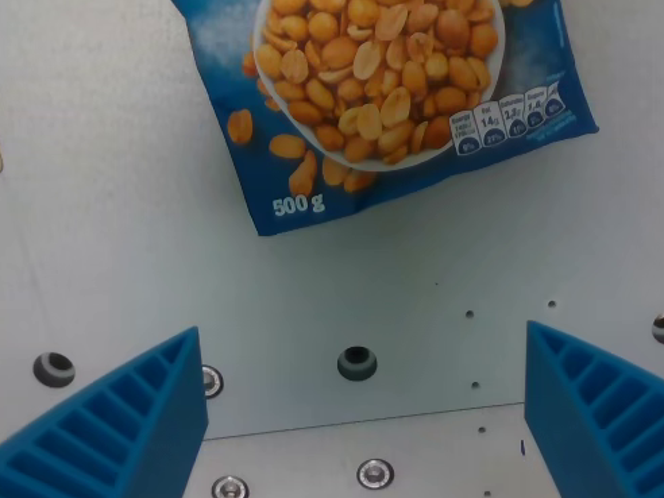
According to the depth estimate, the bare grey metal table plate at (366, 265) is 34.8 centimeters from the camera.
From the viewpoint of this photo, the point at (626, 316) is 35.5 centimeters away.
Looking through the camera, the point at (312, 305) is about 35.5 centimeters away.
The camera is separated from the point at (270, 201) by 31.7 centimeters.
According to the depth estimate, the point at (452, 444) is 37.8 centimeters from the camera.
